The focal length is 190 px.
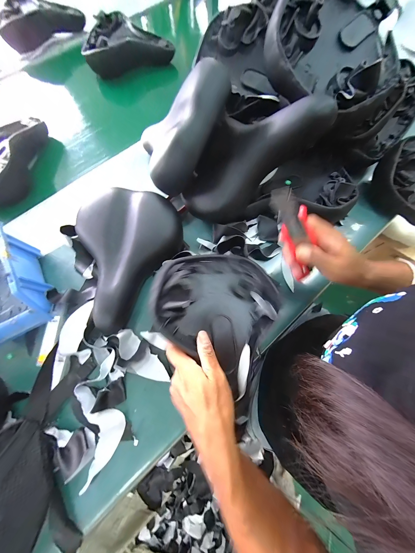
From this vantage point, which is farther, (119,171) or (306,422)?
(119,171)

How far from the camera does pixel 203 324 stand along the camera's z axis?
260mm

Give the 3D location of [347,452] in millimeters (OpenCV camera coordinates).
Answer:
(99, 125, 133)

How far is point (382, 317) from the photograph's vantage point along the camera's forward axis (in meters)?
0.186

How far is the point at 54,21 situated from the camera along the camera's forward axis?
0.588 meters

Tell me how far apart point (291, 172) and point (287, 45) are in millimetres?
167

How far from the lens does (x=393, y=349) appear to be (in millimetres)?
171

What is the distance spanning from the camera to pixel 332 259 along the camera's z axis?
9.12 inches

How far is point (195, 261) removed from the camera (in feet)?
0.946

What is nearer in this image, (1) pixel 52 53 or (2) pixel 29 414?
(2) pixel 29 414

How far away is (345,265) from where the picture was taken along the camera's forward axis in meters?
0.230

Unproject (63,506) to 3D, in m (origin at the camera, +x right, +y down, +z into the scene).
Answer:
(-0.198, 0.316, 0.257)

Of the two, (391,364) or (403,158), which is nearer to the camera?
(391,364)

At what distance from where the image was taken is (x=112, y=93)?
0.587m

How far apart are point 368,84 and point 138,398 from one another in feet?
1.840

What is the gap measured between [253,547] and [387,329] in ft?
0.787

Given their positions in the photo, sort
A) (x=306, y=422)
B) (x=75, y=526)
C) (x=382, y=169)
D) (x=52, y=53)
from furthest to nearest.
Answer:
1. (x=52, y=53)
2. (x=382, y=169)
3. (x=75, y=526)
4. (x=306, y=422)

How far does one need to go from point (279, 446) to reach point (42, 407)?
0.395 meters

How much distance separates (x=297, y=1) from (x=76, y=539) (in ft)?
2.460

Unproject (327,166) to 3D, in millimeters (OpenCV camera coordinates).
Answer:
(246, -226, 381)

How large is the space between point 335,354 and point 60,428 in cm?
39.4

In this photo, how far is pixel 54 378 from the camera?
0.969 feet

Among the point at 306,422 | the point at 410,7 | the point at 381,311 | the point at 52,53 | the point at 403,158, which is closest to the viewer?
the point at 306,422
